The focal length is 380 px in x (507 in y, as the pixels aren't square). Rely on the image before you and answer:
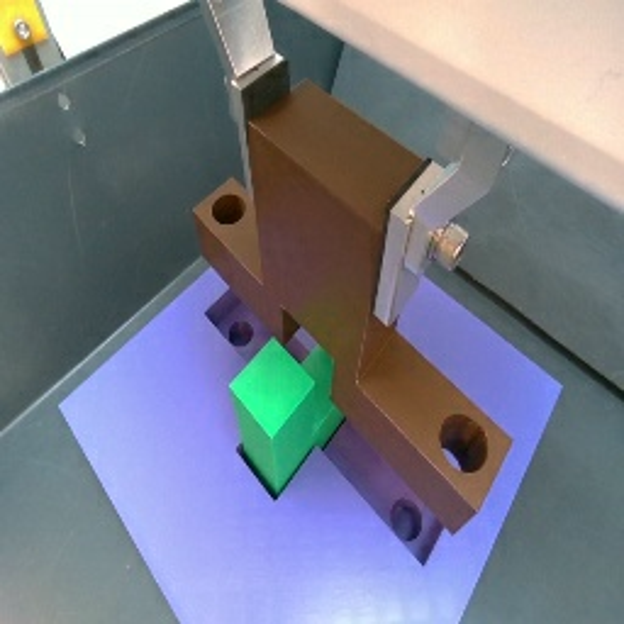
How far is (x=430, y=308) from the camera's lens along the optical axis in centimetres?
27.6

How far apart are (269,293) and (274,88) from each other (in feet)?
0.25

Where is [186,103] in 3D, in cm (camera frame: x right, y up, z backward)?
(-10.1, 13.2, -32.1)

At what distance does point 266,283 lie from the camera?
0.609 feet

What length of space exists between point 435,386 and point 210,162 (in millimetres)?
269

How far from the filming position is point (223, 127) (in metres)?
0.35

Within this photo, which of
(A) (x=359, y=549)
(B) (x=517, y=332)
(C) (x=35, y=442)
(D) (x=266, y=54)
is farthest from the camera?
(B) (x=517, y=332)

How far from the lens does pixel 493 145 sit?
0.09 meters

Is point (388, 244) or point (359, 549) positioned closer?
point (388, 244)

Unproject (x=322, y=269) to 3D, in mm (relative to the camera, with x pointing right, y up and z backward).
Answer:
(7, 12, -142)

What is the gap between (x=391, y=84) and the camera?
38.3cm

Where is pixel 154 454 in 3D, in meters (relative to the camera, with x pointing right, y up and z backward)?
(-0.088, -0.063, -0.223)

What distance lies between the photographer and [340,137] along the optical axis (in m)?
0.13

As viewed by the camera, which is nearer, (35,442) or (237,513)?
(237,513)

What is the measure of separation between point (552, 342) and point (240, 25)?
32.4 centimetres

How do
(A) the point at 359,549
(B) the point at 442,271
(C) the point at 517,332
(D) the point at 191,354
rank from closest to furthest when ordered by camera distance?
1. (A) the point at 359,549
2. (D) the point at 191,354
3. (C) the point at 517,332
4. (B) the point at 442,271

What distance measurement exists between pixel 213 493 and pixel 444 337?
6.67 inches

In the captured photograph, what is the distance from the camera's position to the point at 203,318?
0.885ft

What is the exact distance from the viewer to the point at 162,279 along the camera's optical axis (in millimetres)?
350

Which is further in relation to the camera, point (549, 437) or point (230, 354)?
point (549, 437)

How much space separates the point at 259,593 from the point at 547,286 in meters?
0.29

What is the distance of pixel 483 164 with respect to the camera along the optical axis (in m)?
0.09

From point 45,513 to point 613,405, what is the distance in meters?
0.43
